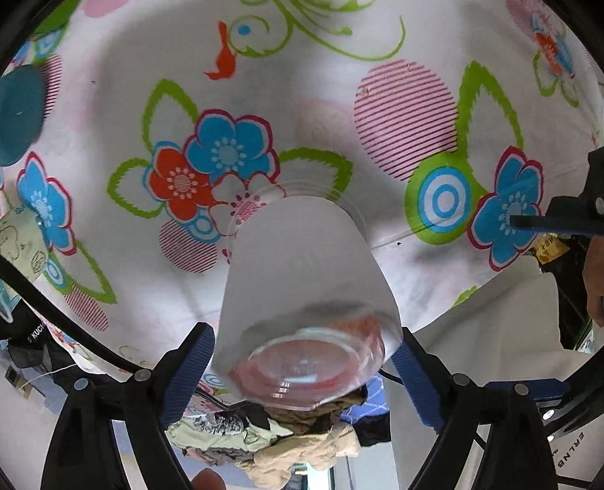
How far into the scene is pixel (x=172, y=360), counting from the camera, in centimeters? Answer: 7.6 centimeters.
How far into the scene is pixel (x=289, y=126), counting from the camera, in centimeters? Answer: 9.7 centimeters.
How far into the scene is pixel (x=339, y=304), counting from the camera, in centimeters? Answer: 6.0 centimeters.
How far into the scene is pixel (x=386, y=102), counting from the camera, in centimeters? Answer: 9.1 centimeters.
